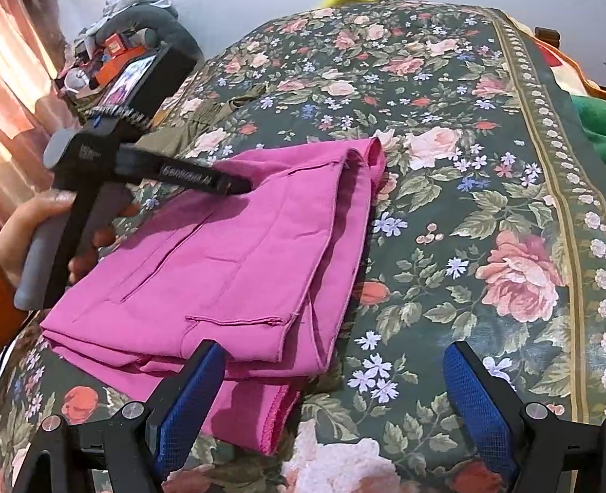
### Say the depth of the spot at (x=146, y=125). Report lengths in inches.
Approximately 7 in.

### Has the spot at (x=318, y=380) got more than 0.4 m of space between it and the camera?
No.

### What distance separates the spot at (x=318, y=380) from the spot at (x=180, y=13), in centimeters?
Approximately 192 cm.

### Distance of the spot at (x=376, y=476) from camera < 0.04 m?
No.

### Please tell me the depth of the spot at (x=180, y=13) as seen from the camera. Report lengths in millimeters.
Approximately 1308 mm.

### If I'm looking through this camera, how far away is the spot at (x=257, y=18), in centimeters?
Approximately 129 cm.

